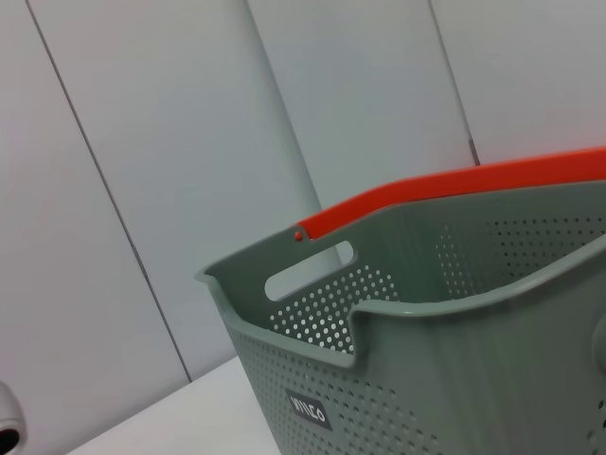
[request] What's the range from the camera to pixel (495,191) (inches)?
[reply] ~20.5 in.
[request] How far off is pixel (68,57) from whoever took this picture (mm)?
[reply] ~773 mm.
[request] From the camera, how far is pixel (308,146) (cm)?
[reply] ~87.7 cm.
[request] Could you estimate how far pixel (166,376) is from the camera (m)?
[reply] ~0.853 m.
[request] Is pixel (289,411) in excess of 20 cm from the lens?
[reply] Yes.
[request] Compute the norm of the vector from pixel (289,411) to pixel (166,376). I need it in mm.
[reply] ~466 mm.
